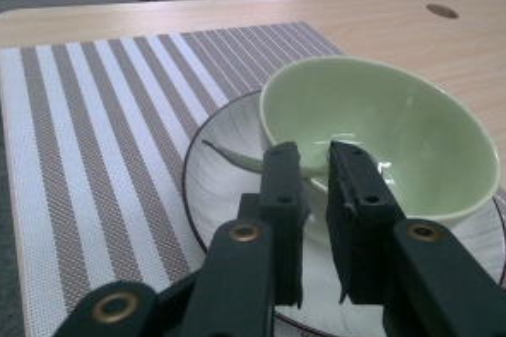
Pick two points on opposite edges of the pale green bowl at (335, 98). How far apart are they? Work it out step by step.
Physical span ≈ 12.0 cm
Edge pixels: (272, 78), (497, 187)
Span in pixels = sqrt((497 - 272)^2 + (187 - 78)^2) = 250 px
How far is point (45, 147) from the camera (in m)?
0.23
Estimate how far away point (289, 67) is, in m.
0.21
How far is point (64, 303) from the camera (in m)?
0.17
